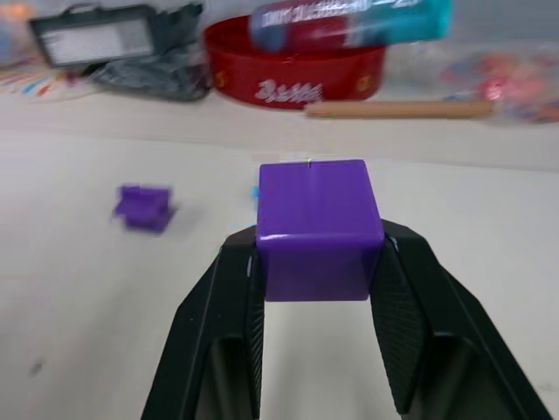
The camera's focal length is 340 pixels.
width of the purple block?
1) 0.029m
2) 0.014m
1

What's the camera depth reading for the purple block?
1) 0.158m
2) 0.039m
3) 0.078m
3

